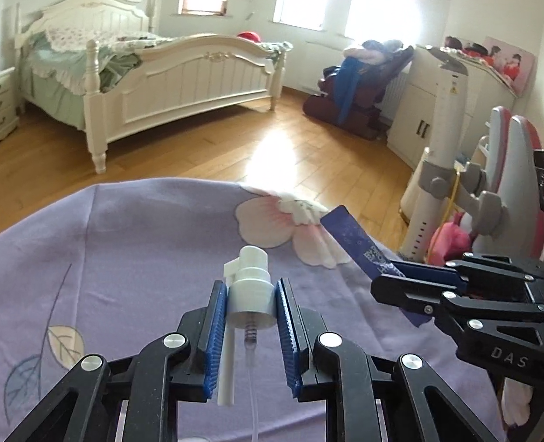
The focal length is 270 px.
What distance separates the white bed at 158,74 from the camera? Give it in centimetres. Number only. 123.0
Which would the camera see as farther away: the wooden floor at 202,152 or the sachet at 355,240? wooden floor
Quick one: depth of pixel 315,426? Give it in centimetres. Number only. 13.9
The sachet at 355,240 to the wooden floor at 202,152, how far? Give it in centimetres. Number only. 149.4
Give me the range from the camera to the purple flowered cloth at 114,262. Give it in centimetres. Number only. 20.3
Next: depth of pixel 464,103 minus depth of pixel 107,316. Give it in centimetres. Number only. 28.5
